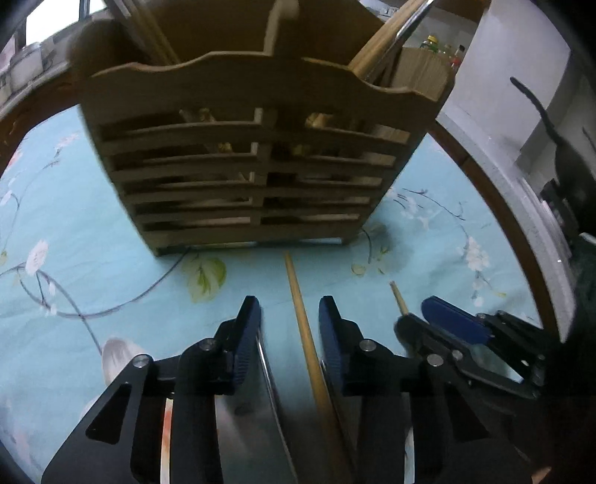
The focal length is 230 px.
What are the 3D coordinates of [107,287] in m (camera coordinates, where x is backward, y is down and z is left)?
(-0.112, 0.027, 0.114)

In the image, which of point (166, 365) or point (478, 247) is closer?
point (166, 365)

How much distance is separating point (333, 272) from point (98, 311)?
0.157 m

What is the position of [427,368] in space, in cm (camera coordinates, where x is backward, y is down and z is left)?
(-6.1, 4.3, -4.9)

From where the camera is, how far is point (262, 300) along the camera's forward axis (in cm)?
13.1

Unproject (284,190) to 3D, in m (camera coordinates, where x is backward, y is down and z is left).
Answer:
(-0.106, -0.026, 0.001)

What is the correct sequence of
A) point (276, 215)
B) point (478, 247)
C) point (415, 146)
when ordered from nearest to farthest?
1. point (415, 146)
2. point (276, 215)
3. point (478, 247)

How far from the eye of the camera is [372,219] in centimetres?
18.1

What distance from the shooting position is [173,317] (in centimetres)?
11.4

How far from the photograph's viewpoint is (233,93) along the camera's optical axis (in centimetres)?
6.0

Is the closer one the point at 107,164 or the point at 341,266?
the point at 107,164

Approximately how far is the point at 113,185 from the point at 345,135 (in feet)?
0.338

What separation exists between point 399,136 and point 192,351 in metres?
0.122

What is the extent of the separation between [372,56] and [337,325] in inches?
5.26

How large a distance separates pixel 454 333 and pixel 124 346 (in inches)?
8.27

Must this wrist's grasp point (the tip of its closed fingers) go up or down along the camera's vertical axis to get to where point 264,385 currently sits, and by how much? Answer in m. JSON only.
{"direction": "down", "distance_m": 0.040}

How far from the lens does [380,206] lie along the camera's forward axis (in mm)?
192

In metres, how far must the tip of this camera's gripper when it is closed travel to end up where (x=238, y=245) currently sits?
0.049

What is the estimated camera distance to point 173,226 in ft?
0.377

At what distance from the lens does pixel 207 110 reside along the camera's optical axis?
64mm

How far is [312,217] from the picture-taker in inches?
5.33

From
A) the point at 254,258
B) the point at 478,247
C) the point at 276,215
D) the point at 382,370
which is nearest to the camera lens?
the point at 382,370

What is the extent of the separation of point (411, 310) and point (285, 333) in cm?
9.3

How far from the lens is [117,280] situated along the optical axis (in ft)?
0.381

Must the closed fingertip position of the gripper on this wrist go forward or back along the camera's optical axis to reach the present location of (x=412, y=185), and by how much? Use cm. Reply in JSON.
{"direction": "forward", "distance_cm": 9.4}

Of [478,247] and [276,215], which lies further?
[478,247]

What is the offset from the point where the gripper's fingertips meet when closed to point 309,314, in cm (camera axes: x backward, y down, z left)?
(-0.1, 0.7, -1.4)
